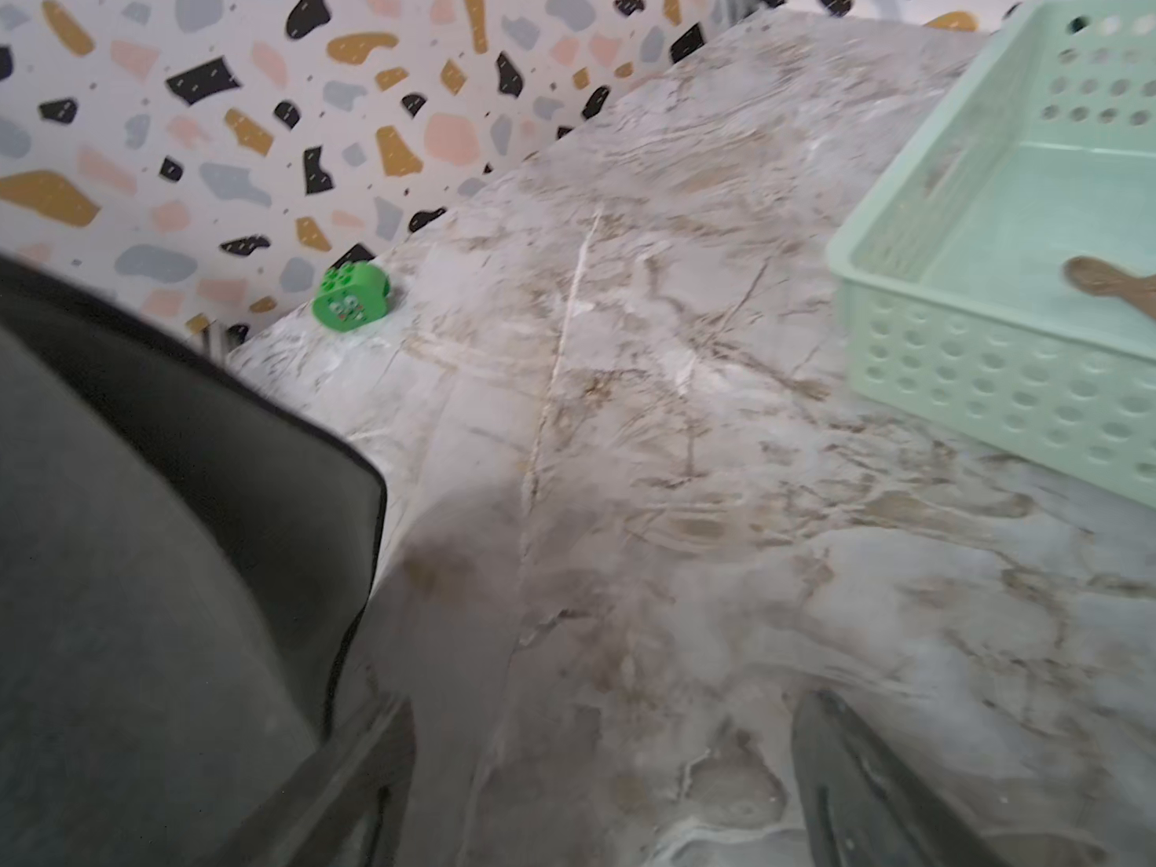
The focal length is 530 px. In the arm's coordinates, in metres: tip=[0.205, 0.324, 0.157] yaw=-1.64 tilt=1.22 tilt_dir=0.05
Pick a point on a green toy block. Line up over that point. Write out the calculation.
Green toy block: at (351, 298)
Where the gripper would land: (717, 830)
Gap right in the image ≈ -0.263 m
Gap up in the image ≈ 0.347 m
Image right, in the arm's axes = (cos(yaw), sin(yaw)) = (cos(-1.64), sin(-1.64)) = (-0.069, -0.998)
Image up, in the arm's axes = (-sin(yaw), cos(yaw)) = (0.998, -0.069)
Move = gap right * image right + gap up * image up = -0.263 * (-0.069, -0.998) + 0.347 * (0.998, -0.069) = (0.364, 0.239) m
Target = tip + move = (0.205, 0.324) + (0.364, 0.239) = (0.569, 0.563) m
Distance to move = sqrt(0.364^2 + 0.239^2) = 0.435 m
Lined up before moving (within 0.02 m)? 0.435 >= 0.02, so no
